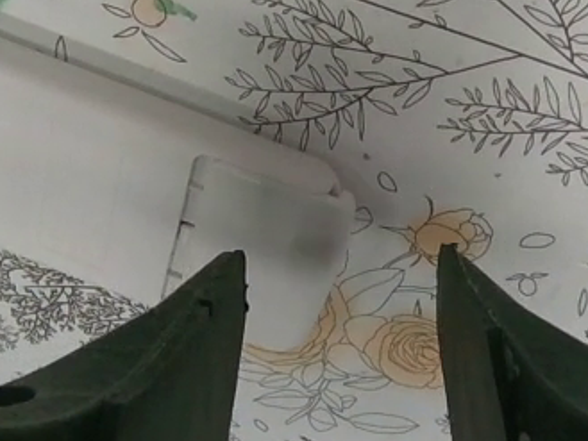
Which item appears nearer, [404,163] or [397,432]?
[404,163]

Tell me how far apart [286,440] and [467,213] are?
102mm

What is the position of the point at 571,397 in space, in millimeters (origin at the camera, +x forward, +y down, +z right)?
(74, 19, 29)

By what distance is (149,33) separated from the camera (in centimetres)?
16.6

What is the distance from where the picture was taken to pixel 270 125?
0.17 m

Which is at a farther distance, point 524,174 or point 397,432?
point 397,432

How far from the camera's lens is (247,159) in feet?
0.53

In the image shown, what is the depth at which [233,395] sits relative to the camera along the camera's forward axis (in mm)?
138

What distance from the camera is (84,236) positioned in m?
0.18

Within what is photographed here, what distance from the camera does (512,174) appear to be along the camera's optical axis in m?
0.16

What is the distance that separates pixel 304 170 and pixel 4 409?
101 millimetres

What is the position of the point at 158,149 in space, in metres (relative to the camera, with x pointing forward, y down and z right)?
(0.162, -0.016, -0.031)

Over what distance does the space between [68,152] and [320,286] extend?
2.65 inches

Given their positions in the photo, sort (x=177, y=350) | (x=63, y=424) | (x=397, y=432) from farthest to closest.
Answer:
(x=397, y=432), (x=177, y=350), (x=63, y=424)

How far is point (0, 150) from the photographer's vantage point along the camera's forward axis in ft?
0.56

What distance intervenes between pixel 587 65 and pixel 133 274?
119mm

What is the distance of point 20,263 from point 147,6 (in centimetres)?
9.4

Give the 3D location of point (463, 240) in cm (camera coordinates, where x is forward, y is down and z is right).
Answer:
(17.4, 0.5, 4.3)

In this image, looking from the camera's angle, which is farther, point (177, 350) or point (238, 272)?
point (238, 272)

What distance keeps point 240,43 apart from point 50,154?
5.2 centimetres

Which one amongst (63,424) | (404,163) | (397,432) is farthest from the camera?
(397,432)

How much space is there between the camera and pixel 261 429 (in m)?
0.23

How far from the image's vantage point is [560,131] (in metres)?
0.15
